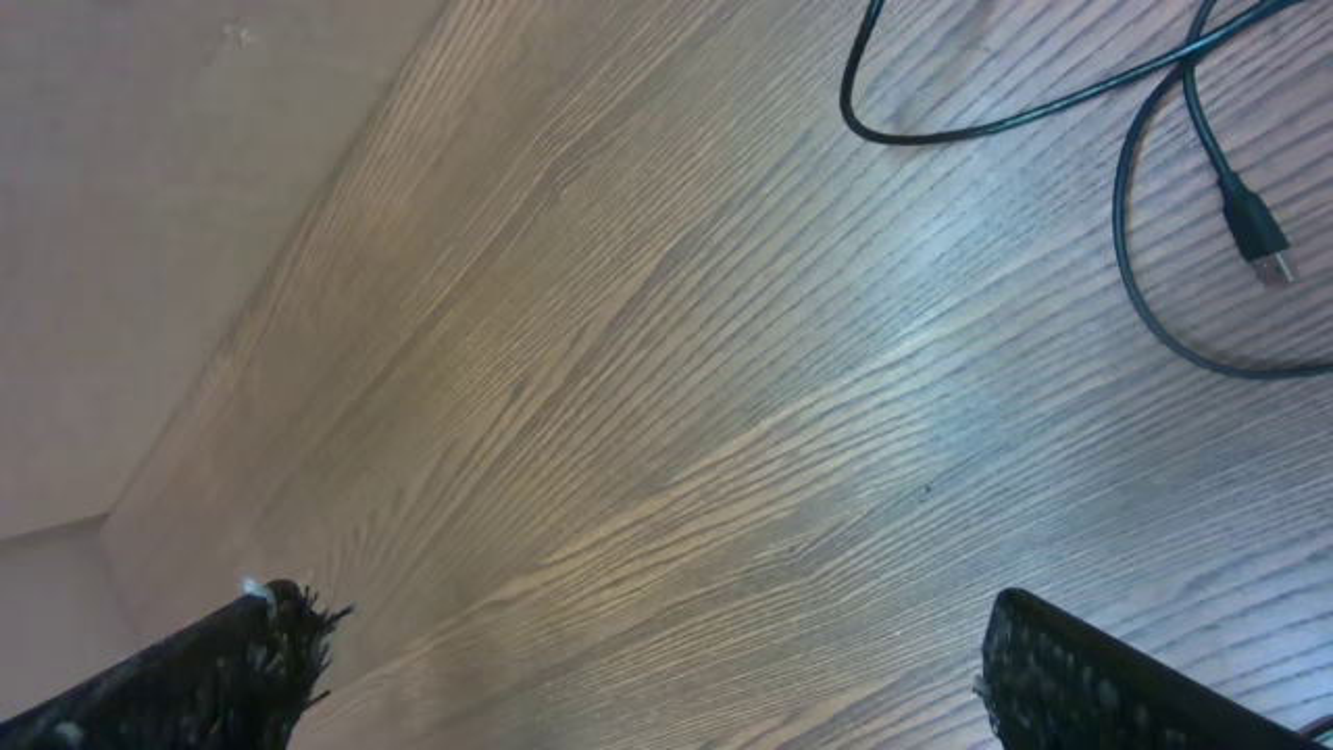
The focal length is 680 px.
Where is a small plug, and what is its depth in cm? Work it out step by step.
Location: (1261, 240)
Edge pixels: (1225, 179), (1286, 284)
Size in pixels = sqrt((1286 - 1225)**2 + (284 - 179)**2) = 121 px
True size ~ 5.0 cm
Distance = focal length * true size / size in pixels = 680 * 5.0 / 121 = 28.1 cm
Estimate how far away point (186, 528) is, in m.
0.823
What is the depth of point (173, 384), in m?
0.740
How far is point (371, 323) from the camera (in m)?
0.581
